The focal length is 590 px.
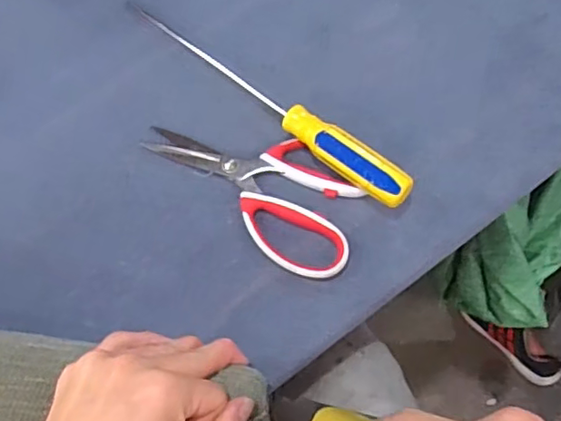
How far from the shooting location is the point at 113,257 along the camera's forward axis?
0.45 metres

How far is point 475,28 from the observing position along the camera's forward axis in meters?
0.53

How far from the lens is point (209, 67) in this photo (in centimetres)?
51.4

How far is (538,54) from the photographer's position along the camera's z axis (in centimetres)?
52.6

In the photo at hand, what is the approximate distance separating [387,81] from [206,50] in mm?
162

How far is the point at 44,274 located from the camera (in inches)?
17.44

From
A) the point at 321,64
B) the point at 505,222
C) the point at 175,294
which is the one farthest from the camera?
the point at 505,222

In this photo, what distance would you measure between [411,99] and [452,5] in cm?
11.9

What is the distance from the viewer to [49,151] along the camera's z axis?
0.47m

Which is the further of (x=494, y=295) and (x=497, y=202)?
(x=494, y=295)

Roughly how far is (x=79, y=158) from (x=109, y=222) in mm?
61

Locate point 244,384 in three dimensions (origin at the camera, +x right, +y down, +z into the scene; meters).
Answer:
(-0.023, 0.110, 0.371)

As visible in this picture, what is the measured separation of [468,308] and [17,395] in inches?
22.71

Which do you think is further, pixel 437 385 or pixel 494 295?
pixel 437 385

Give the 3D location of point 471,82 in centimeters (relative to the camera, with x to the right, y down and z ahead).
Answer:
(16.4, -11.0, 50.5)

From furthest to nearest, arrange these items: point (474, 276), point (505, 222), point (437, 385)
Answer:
point (437, 385) > point (474, 276) > point (505, 222)

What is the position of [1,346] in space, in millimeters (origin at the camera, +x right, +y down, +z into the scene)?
(-173, 84, 362)

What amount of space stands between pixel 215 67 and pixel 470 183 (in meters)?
0.24

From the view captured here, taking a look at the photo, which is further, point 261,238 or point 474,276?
point 474,276

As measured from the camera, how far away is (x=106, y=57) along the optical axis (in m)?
0.51

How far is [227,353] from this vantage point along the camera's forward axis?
15.00 inches

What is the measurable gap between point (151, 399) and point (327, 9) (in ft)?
1.30

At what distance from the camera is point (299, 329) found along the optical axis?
423 mm
